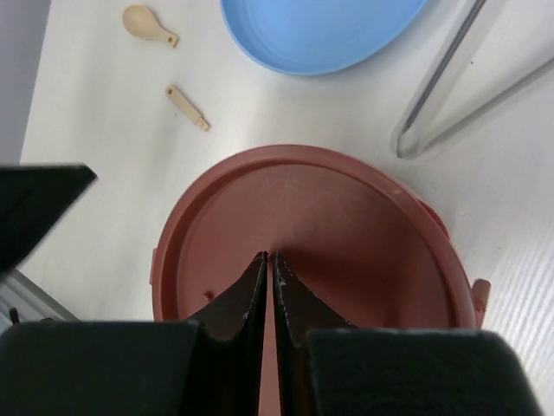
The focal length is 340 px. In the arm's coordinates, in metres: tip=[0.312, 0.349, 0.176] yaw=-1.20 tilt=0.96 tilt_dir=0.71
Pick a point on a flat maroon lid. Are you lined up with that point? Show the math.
Flat maroon lid: pixel (346, 217)
Spot straight below the gripper: (349, 236)
Error right in the image ≈ 0.034 m
Error up in the image ≈ 0.018 m
Image right, in the arm's axes = (cos(yaw), sin(yaw)) = (cos(-1.20), sin(-1.20)) = (0.362, -0.932)
Image up, in the arm's axes = (-sin(yaw), cos(yaw)) = (0.932, 0.362)
Move = error right × image right + error up × image up = 0.034 × (0.362, -0.932) + 0.018 × (0.932, 0.362) = (0.029, -0.025) m
Goal = tip + move = (0.312, 0.349) + (0.029, -0.025) = (0.341, 0.324) m
Distance to move = √(0.029² + (-0.025)²) = 0.038 m
Lined up (within 0.02 m)? 0.038 ≥ 0.02, so no
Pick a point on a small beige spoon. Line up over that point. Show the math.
Small beige spoon: pixel (147, 23)
Spot straight below the gripper: (349, 236)
Error right in the image ≈ -0.227 m
Error up in the image ≈ 0.234 m
Image right, in the arm's axes = (cos(yaw), sin(yaw)) = (cos(-1.20), sin(-1.20)) = (0.362, -0.932)
Image up, in the arm's axes = (-sin(yaw), cos(yaw)) = (0.932, 0.362)
Move = error right × image right + error up × image up = -0.227 × (0.362, -0.932) + 0.234 × (0.932, 0.362) = (0.136, 0.296) m
Goal = tip + move = (0.312, 0.349) + (0.136, 0.296) = (0.448, 0.645) m
Distance to move = √(0.136² + 0.296²) = 0.326 m
Already lined up (within 0.02 m)? 0.326 ≥ 0.02, so no
